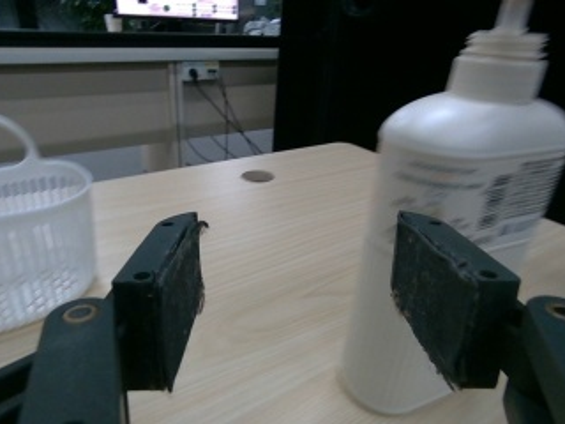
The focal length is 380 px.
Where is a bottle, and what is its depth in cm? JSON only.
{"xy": [477, 142], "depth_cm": 15.4}
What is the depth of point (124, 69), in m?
1.53
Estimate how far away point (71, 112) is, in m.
1.50
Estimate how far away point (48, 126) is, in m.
1.49
